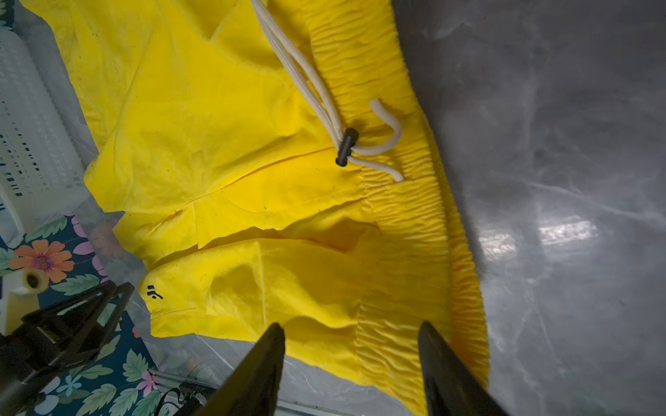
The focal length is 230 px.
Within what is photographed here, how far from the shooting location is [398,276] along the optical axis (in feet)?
0.432

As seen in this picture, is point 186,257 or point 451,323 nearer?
point 451,323

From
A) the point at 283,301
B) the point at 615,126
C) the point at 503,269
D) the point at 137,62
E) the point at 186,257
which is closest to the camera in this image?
the point at 615,126

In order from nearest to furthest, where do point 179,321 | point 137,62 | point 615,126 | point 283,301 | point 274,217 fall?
point 615,126 → point 283,301 → point 274,217 → point 137,62 → point 179,321

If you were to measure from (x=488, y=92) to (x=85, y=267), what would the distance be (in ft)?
3.030

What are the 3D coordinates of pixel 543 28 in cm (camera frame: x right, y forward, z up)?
(9.2, 10.9, 7.6)

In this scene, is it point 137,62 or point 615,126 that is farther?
point 137,62

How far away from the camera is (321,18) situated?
11.9 centimetres

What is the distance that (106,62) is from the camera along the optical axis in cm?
28.9

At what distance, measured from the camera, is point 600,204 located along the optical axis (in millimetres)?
117

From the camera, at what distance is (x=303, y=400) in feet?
1.014

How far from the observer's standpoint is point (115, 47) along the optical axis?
26.8 centimetres

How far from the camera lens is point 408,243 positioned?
0.458 feet

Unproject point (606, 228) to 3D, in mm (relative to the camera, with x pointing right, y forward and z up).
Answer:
(133, 119, -14)

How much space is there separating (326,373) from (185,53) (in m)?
0.335

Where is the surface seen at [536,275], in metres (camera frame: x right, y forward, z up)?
(0.113, 0.140, -0.042)

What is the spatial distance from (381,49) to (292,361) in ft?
1.076

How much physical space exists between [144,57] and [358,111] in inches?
10.00

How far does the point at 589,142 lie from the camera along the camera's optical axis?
0.113 meters

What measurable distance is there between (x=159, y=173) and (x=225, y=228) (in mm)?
115

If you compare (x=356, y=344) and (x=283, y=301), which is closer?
(x=356, y=344)

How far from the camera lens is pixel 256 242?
0.695 feet

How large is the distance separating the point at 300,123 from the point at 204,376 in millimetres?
544
